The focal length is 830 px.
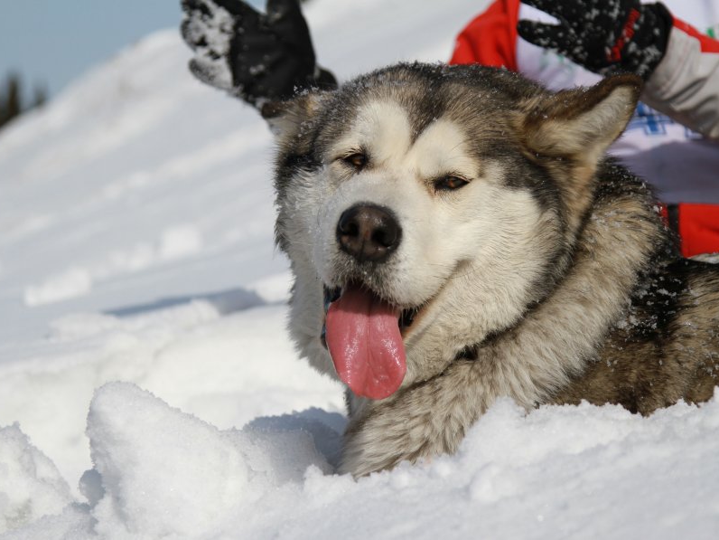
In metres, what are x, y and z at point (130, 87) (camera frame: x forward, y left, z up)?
(16.38, 4.52, 3.60)

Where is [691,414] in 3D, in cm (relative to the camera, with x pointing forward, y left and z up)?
(154, -61, -27)

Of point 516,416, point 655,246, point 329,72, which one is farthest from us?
point 329,72

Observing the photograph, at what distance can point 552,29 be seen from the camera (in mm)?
2479

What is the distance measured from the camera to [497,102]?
2.01 meters

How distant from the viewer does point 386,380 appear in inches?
73.5

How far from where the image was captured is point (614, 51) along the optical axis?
2.44 metres

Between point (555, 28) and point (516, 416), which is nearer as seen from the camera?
point (516, 416)

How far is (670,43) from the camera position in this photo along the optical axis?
244cm

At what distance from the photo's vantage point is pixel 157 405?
1740 mm

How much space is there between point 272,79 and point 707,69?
1682 mm

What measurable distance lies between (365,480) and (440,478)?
0.19 m

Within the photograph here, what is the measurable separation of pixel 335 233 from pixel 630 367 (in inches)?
27.8

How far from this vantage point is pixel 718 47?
100 inches

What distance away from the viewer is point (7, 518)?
1938mm

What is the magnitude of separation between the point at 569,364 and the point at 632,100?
60 cm

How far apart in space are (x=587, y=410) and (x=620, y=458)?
0.92 ft

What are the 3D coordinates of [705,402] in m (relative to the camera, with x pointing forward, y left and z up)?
(1.62, -0.67, -0.26)

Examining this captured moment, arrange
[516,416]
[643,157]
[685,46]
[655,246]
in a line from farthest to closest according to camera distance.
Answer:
[643,157]
[685,46]
[655,246]
[516,416]

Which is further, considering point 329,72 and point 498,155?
point 329,72

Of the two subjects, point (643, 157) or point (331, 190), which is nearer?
point (331, 190)

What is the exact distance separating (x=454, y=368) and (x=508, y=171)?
0.47 m

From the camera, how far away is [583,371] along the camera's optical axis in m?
1.84
